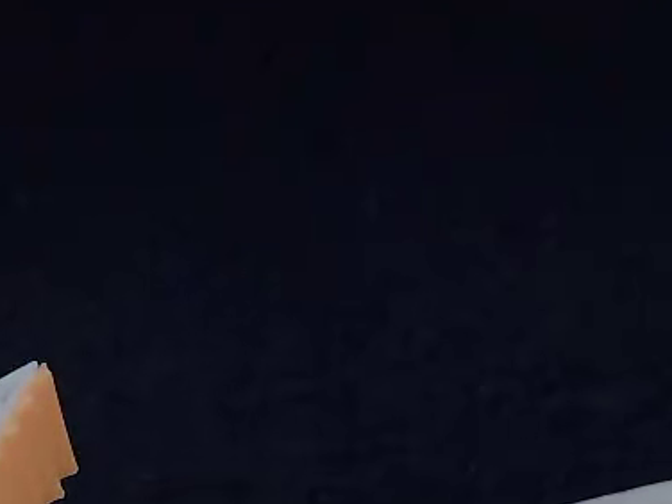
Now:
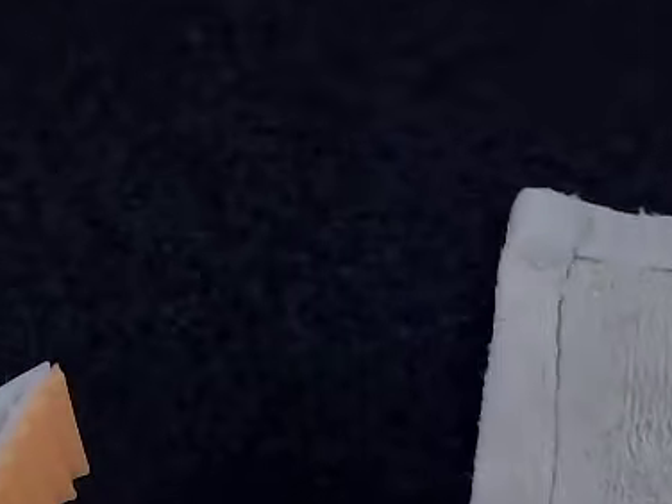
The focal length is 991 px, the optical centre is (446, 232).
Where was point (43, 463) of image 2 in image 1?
on the gripper
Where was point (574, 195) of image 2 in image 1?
out of view
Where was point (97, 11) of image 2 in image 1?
out of view
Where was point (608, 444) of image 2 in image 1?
out of view
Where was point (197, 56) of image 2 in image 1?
out of view
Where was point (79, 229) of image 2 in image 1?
out of view
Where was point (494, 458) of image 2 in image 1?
out of view
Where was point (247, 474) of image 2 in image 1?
out of view
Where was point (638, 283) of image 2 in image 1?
out of view
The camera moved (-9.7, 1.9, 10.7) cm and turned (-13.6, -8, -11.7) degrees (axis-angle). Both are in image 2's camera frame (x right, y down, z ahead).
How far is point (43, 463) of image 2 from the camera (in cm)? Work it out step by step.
In image 1: it moves with the camera, so can't triangulate
Estimated depth ≈ 11.2 cm
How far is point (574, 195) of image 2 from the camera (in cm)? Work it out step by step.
In image 1: out of view, so can't triangulate
Estimated depth ≈ 18.0 cm
